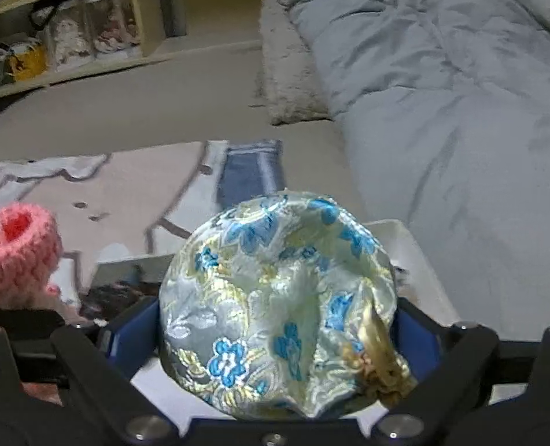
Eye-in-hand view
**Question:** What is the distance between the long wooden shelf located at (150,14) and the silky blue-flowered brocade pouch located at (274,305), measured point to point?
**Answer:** Approximately 123.5 cm.

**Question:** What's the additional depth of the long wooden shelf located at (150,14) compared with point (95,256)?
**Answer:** Approximately 62.2 cm.

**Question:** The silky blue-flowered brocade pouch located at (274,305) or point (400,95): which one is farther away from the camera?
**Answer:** Point (400,95).

